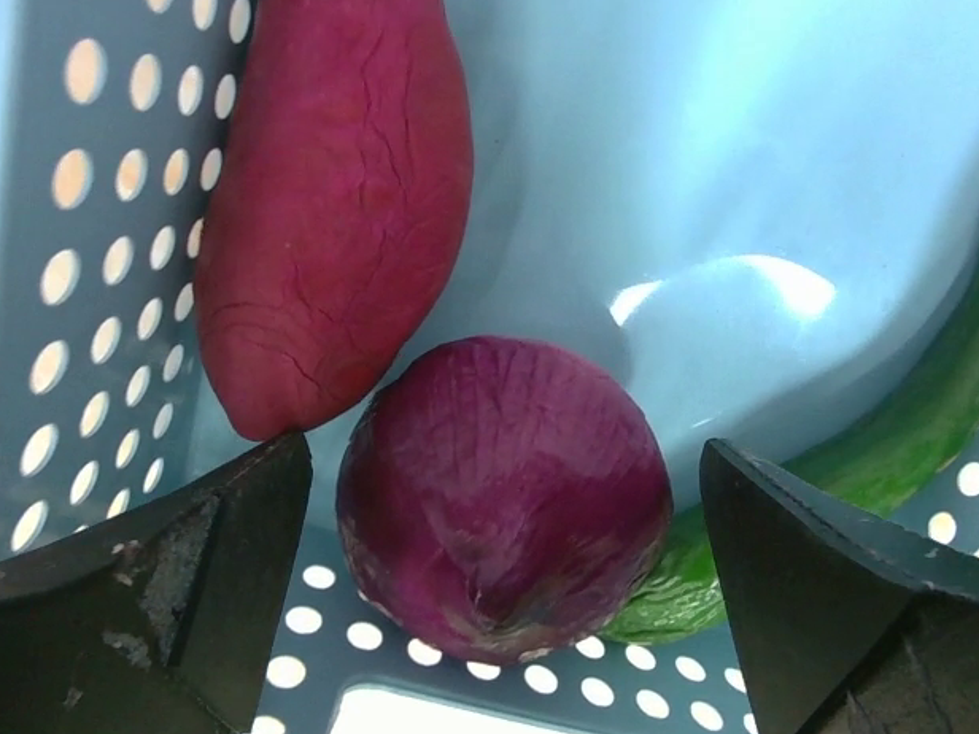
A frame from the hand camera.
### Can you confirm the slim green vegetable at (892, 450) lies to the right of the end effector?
Yes.

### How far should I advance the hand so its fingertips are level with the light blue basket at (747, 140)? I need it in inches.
2.5 inches.

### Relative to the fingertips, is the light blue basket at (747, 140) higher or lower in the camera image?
Higher.

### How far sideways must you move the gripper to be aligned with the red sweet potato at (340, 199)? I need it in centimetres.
Left by 2.8 centimetres.

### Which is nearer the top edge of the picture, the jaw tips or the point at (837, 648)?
The jaw tips.

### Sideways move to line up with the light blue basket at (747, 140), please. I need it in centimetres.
Right by 5.9 centimetres.

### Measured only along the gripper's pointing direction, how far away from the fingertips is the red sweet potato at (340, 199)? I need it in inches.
0.8 inches.

